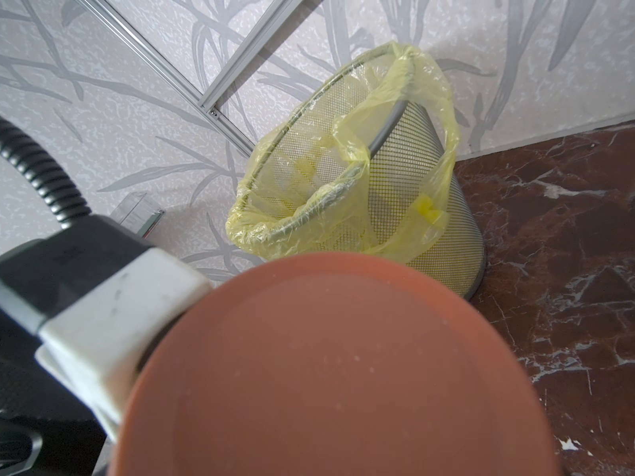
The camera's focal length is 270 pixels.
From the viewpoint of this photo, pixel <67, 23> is 62.5 cm away.
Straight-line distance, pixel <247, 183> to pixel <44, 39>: 61.8 cm.
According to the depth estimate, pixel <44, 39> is 60.4 cm from the camera.
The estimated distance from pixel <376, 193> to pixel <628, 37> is 39.6 cm.
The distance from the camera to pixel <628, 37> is 31.3 cm.
